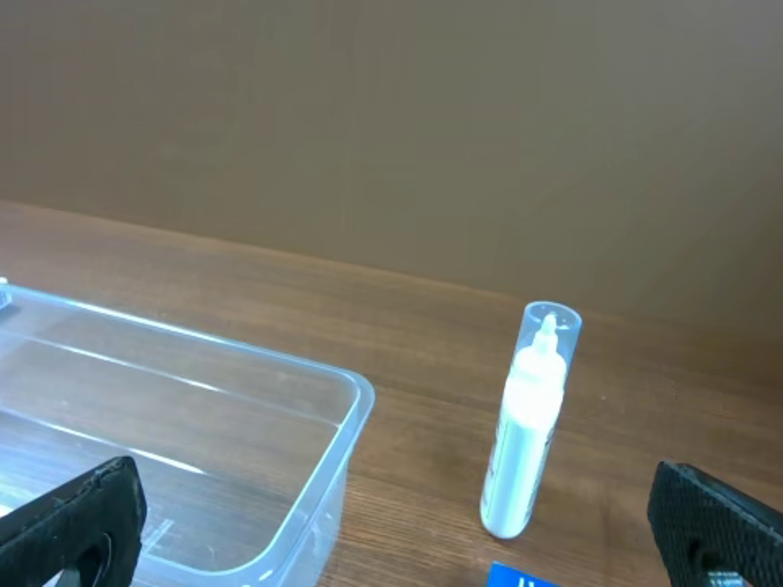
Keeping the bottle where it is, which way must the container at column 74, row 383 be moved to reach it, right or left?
Right.

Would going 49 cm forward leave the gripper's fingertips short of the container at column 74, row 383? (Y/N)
N.

